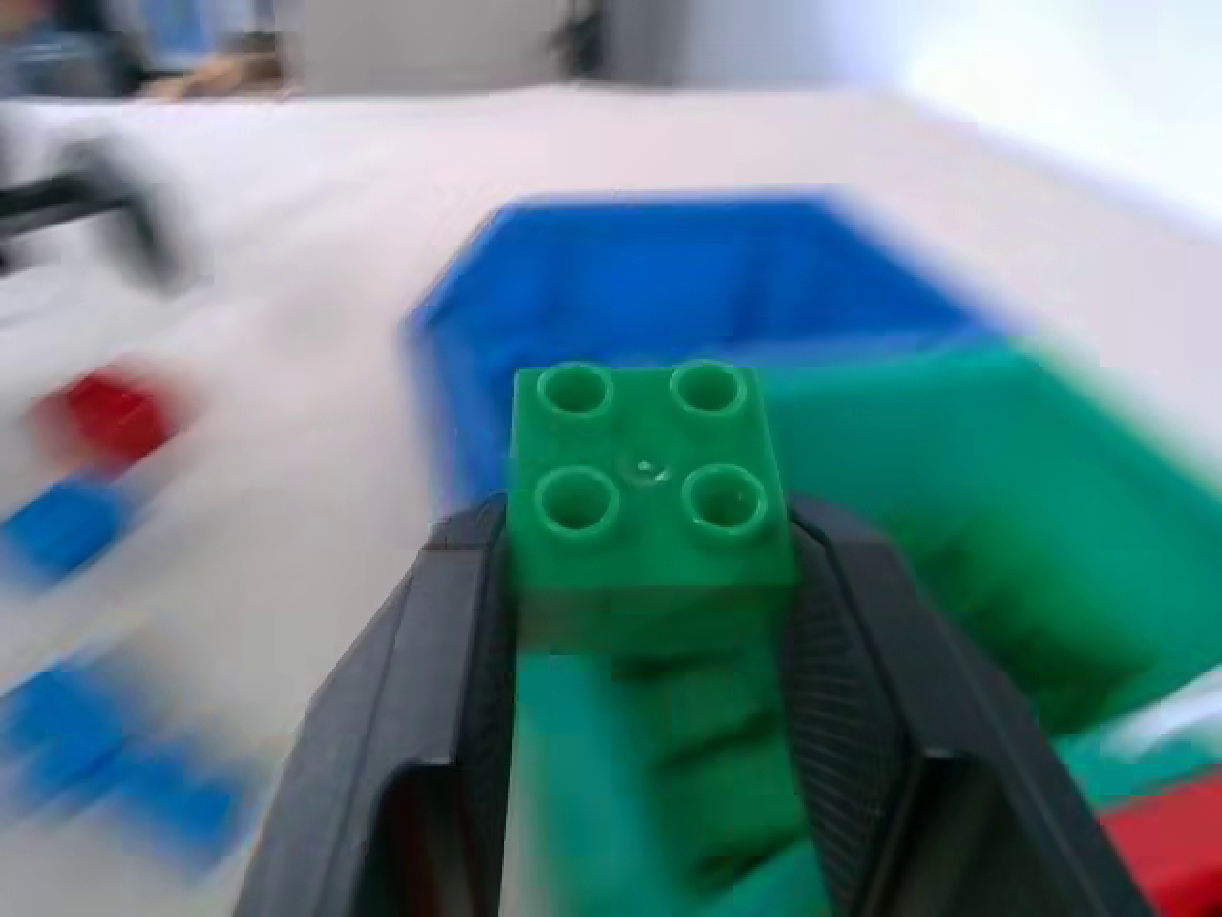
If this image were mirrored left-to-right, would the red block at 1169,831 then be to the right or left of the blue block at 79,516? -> left
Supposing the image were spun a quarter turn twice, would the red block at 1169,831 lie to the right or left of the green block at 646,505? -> left
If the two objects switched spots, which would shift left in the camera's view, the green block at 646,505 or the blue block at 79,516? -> the green block
